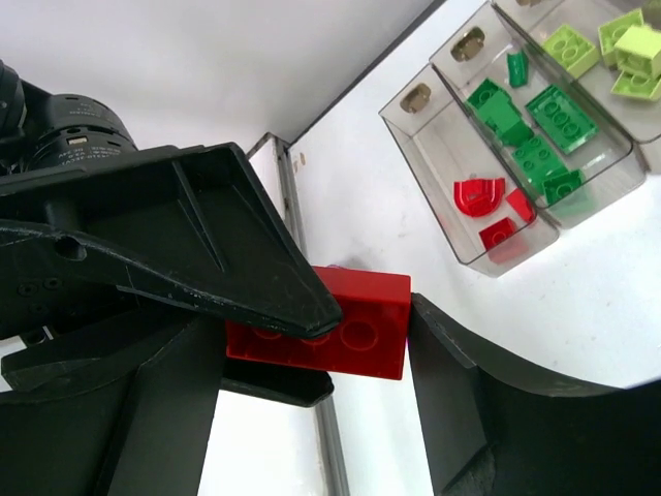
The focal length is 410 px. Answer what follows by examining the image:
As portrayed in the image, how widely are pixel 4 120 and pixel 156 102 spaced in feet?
1.837

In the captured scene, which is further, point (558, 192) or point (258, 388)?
point (558, 192)

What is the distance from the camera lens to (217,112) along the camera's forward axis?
0.721 meters

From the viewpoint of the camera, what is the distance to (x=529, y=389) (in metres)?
0.063

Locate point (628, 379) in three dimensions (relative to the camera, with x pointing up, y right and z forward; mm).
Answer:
(-97, 224, 305)

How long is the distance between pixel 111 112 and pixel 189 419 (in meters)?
0.189

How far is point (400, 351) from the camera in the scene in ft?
0.435

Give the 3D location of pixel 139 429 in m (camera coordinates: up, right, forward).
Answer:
(-0.034, -0.037, 0.078)

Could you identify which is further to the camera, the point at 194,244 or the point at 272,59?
the point at 272,59

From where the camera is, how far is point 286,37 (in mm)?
638

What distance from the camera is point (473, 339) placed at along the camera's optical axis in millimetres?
99

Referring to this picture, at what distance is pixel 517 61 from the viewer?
424 millimetres

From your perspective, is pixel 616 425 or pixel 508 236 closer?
pixel 616 425

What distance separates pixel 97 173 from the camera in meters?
0.130

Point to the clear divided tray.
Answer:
(439, 155)

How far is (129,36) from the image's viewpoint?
58.1 centimetres

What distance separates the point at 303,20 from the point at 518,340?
1.791 ft

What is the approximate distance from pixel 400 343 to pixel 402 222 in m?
0.382
